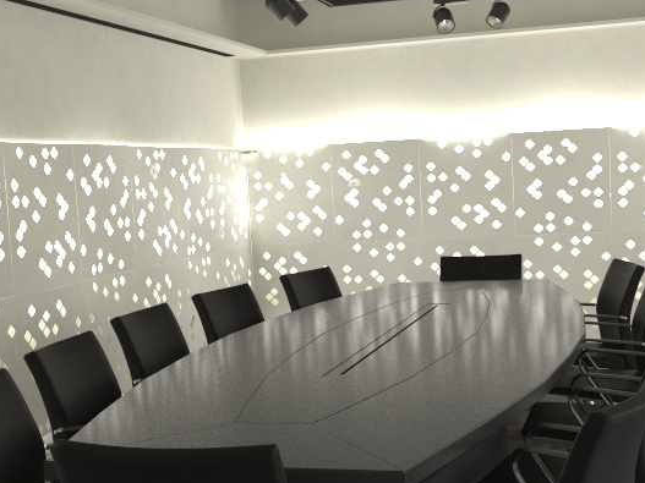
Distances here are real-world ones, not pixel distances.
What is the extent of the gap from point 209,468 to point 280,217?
18.4 feet

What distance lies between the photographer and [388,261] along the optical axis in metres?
7.20

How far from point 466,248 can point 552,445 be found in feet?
8.33

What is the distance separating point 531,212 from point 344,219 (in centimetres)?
123

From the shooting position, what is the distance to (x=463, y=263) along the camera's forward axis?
5.56m

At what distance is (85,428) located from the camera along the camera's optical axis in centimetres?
241

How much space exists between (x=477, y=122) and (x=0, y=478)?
203 inches

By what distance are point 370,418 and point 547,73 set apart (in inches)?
197

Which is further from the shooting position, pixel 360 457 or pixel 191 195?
pixel 191 195

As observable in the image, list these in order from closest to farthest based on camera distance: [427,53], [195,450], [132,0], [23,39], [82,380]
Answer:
[195,450] → [82,380] → [23,39] → [132,0] → [427,53]

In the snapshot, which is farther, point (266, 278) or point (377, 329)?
point (266, 278)

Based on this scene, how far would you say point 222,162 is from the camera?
276 inches

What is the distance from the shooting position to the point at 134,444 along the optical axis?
2.24 meters

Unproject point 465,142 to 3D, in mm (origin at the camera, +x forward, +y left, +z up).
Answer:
(7010, -918, 634)

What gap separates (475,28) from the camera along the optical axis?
707 centimetres

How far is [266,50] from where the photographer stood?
7.46 metres

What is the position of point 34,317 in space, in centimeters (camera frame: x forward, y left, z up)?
(472, 126, -33)

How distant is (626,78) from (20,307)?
4087 mm

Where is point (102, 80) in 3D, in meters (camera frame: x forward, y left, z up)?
(5.56, 1.12, 0.82)

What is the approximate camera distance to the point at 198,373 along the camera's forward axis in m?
3.05

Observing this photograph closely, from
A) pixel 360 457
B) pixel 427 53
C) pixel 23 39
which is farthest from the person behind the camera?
pixel 427 53

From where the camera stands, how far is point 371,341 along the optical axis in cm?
348

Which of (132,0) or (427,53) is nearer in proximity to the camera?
(132,0)
